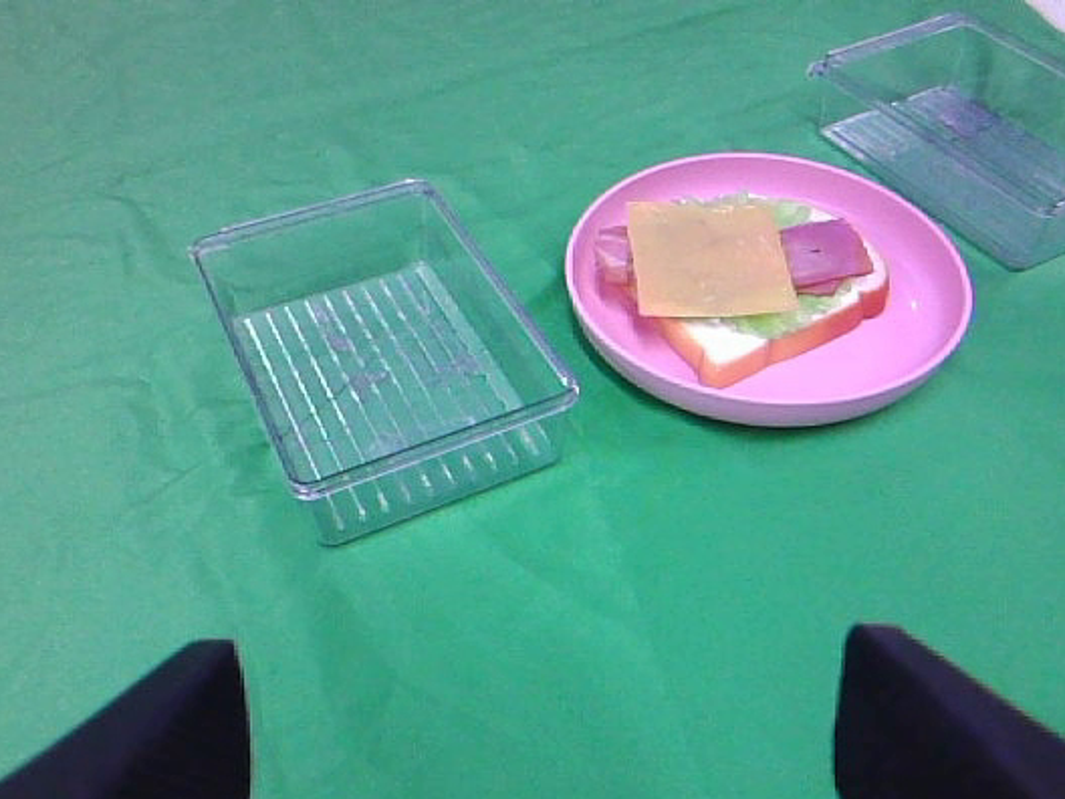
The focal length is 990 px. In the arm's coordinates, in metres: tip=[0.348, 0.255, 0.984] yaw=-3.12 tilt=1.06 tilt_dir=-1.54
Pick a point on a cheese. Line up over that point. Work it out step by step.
Cheese: at (708, 261)
Where the gripper would land: below the image
Gap right in the image ≈ 0.095 m
Gap up in the image ≈ 0.358 m
Image right, in the arm's axes = (cos(yaw), sin(yaw)) = (cos(-3.12), sin(-3.12)) = (-1.000, -0.022)
Image up, in the arm's axes = (-sin(yaw), cos(yaw)) = (0.022, -1.000)
Move = gap right × image right + gap up × image up = 0.095 × (-1.000, -0.022) + 0.358 × (0.022, -1.000) = (-0.087, -0.360) m
Target = tip + move = (0.348, 0.255) + (-0.087, -0.360) = (0.261, -0.105) m
Length of the move = √((-0.087)² + (-0.360)²) = 0.370 m
Lined up before the move (within 0.02 m)? 0.370 ≥ 0.02, so no
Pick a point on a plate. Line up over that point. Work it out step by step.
Plate: at (856, 374)
Where the gripper would land: below the image
Gap right in the image ≈ 0.168 m
Gap up in the image ≈ 0.301 m
Image right, in the arm's axes = (cos(yaw), sin(yaw)) = (cos(-3.12), sin(-3.12)) = (-1.000, -0.022)
Image up, in the arm's axes = (-sin(yaw), cos(yaw)) = (0.022, -1.000)
Move = gap right × image right + gap up × image up = 0.168 × (-1.000, -0.022) + 0.301 × (0.022, -1.000) = (-0.161, -0.305) m
Target = tip + move = (0.348, 0.255) + (-0.161, -0.305) = (0.187, -0.050) m
Length of the move = √((-0.161)² + (-0.305)²) = 0.345 m
Lined up before the move (within 0.02 m)? 0.345 ≥ 0.02, so no
